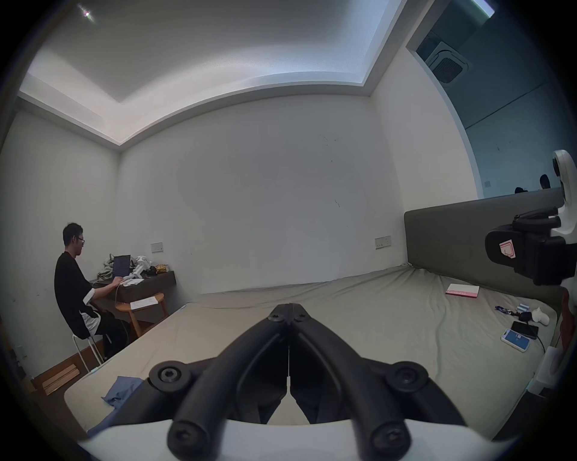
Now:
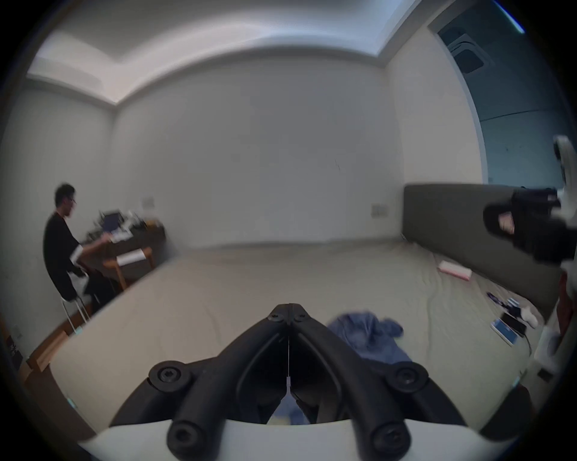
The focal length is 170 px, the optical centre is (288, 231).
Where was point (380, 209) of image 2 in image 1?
[383, 240]
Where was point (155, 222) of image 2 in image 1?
[165, 267]
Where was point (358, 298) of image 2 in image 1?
[367, 335]
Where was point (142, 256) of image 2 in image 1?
[155, 301]
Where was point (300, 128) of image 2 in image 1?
[298, 172]
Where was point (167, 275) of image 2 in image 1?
[181, 321]
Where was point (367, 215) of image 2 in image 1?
[372, 249]
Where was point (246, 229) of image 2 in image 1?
[255, 274]
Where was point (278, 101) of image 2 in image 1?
[276, 147]
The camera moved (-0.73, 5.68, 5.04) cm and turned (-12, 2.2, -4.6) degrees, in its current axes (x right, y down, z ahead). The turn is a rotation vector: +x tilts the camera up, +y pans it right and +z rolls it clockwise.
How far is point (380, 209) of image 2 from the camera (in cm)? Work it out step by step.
Match in image 1: (383, 240)
Lens distortion: too large to triangulate
Depth by eye ≈ 138.9 cm
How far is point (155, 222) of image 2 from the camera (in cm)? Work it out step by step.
Match in image 1: (165, 267)
Lens distortion: too large to triangulate
Depth by eye ≈ 129.5 cm
